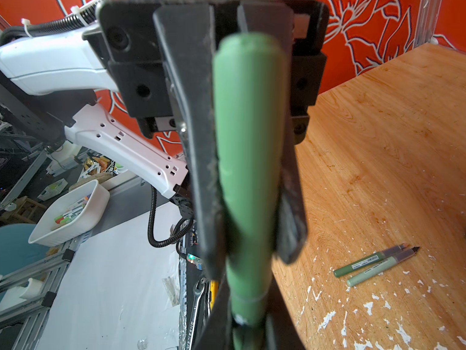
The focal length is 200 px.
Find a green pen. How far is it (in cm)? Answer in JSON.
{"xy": [382, 255], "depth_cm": 32.8}
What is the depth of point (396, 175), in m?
0.409
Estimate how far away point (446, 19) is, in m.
0.580
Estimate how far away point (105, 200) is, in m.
0.696
